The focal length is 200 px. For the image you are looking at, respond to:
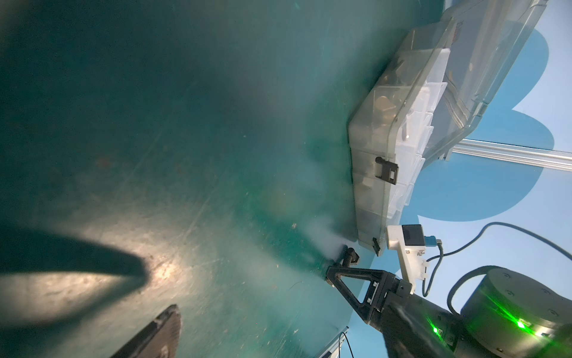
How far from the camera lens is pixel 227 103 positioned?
0.100 meters

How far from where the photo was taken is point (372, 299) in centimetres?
25.3

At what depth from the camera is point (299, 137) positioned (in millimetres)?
153

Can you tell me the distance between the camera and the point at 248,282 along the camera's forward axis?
0.163 meters

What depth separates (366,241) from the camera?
374 millimetres

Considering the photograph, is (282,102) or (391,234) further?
(391,234)

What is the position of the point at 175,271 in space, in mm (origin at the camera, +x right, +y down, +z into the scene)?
(-58, 43, 108)

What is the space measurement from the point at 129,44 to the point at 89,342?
11.4cm

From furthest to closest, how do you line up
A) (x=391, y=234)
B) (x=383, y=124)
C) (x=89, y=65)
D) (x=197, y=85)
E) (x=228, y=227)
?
(x=391, y=234) > (x=383, y=124) > (x=228, y=227) > (x=197, y=85) > (x=89, y=65)

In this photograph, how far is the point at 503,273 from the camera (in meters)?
0.214

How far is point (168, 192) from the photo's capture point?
0.092 meters

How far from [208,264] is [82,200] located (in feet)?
0.237

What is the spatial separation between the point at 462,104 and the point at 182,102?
567mm

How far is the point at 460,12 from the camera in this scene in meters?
0.255

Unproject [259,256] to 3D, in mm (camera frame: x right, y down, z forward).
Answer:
(-20, 54, 162)

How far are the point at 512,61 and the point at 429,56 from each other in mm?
295

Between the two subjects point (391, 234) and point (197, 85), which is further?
point (391, 234)

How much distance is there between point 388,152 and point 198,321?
0.206 m

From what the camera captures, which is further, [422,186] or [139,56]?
[422,186]

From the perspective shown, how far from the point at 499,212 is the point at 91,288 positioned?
87.1 cm

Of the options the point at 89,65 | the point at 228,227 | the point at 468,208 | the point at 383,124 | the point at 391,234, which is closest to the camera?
the point at 89,65

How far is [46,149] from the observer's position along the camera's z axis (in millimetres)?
61

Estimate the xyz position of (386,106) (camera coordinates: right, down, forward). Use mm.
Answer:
(102, -72, 197)
